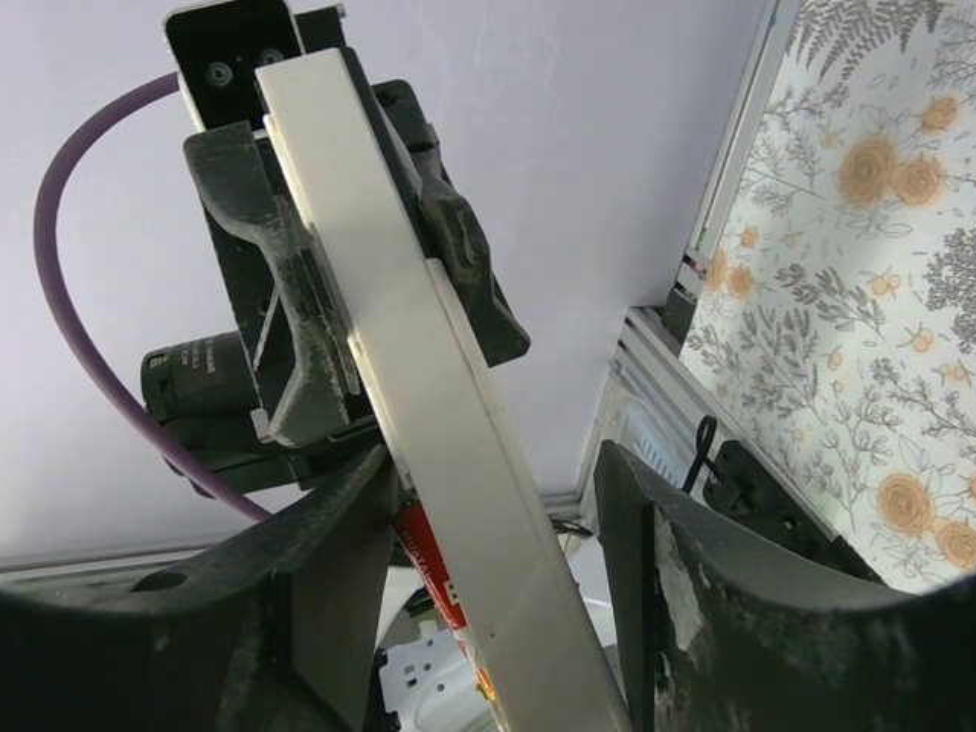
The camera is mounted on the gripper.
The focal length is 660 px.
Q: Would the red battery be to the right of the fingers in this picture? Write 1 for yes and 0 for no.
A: 0
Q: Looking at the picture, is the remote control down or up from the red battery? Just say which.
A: up
